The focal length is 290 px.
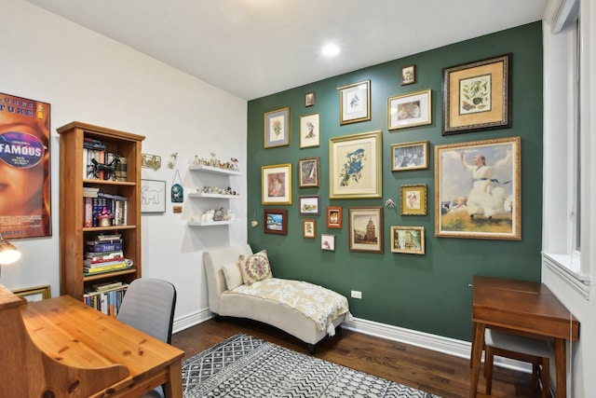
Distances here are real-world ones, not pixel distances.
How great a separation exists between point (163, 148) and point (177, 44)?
1023 mm

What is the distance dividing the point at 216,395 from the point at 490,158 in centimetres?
287

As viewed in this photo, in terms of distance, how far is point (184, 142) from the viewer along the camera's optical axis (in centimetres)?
327

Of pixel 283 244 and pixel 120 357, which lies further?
pixel 283 244

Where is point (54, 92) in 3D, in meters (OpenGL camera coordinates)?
(-1.92, 0.84, -2.28)

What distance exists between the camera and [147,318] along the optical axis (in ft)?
5.57

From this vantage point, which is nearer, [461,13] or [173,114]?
[461,13]

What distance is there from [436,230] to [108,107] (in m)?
3.21

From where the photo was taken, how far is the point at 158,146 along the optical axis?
301 centimetres

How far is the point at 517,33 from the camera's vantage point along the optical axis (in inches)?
95.5

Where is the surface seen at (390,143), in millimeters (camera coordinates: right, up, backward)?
(958, 578, -2996)

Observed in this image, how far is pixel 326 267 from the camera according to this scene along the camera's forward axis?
3.39 meters

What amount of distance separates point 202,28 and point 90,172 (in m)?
1.49

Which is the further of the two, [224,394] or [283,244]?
[283,244]

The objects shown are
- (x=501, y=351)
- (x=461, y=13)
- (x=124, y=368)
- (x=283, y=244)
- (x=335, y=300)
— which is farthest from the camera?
(x=283, y=244)

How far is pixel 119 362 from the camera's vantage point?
47.4 inches

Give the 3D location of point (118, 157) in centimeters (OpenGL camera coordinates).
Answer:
(-154, 35, -248)

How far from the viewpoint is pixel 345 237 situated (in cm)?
326

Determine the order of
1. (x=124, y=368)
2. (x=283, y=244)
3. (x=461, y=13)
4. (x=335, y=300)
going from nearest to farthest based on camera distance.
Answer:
(x=124, y=368) → (x=461, y=13) → (x=335, y=300) → (x=283, y=244)

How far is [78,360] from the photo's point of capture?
3.89ft

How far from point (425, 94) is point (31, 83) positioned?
329 cm

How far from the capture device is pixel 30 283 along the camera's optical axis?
2.13 meters

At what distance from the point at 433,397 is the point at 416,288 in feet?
3.22
